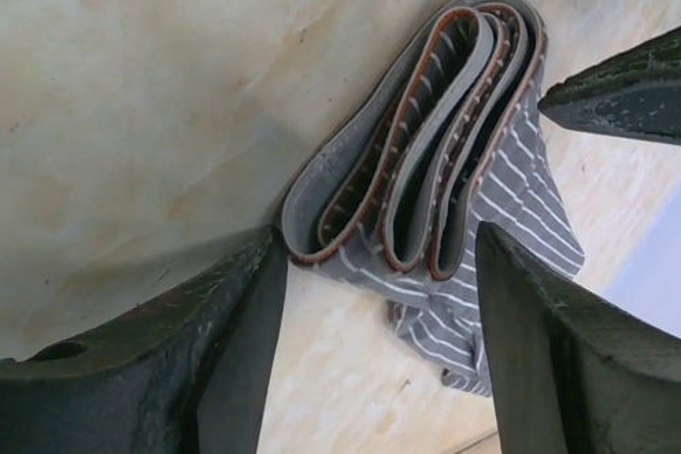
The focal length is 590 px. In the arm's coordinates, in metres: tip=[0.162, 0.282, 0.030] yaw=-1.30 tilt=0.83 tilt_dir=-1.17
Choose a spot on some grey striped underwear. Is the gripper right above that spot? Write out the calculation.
Grey striped underwear: at (432, 163)
Going straight down, the gripper lands at: (352, 215)
Gap right in the picture: about 0.009 m
Gap up in the picture: about 0.025 m
Picture right, in the arm's axes = (cos(yaw), sin(yaw)) = (cos(-1.30), sin(-1.30)) = (0.267, -0.964)
Picture up, in the arm's axes = (-sin(yaw), cos(yaw)) = (0.964, 0.267)
Move = gap right * picture right + gap up * picture up = 0.009 * (0.267, -0.964) + 0.025 * (0.964, 0.267) = (0.027, -0.002) m
Target = tip + move = (0.162, 0.282) + (0.027, -0.002) = (0.189, 0.280) m
Length of the move = sqrt(0.027^2 + (-0.002)^2) = 0.027 m
Lined up (within 0.02 m)? 0.027 >= 0.02, so no
